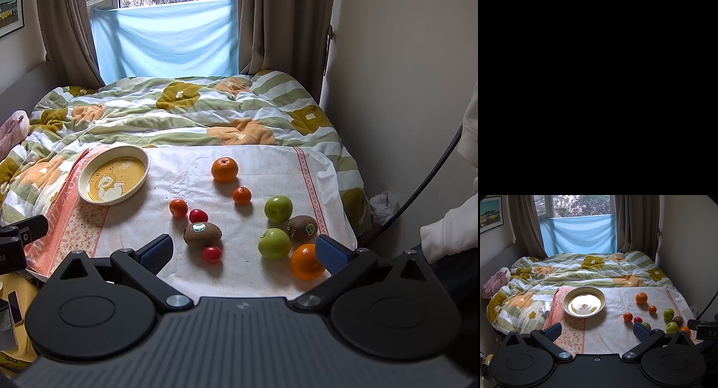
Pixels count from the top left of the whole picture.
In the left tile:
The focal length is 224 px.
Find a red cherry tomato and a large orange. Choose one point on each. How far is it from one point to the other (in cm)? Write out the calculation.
Red cherry tomato: pixel (198, 216), depth ≈ 41.1 cm
Large orange: pixel (225, 169), depth ≈ 48.0 cm
Offset in the image plane ≈ 10.2 cm
Depth offset = 48.0 - 41.1 = 6.9 cm
Distance = √(offset in the image plane² + depth offset²) = √(10.2² + 6.9²) = 12.3 cm
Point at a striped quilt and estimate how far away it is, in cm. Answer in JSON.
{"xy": [179, 119], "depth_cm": 99.4}
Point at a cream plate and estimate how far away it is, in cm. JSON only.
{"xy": [87, 176], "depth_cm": 47.5}
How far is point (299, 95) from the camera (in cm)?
113.4
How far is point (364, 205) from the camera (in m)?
0.72
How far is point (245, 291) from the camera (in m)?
0.33
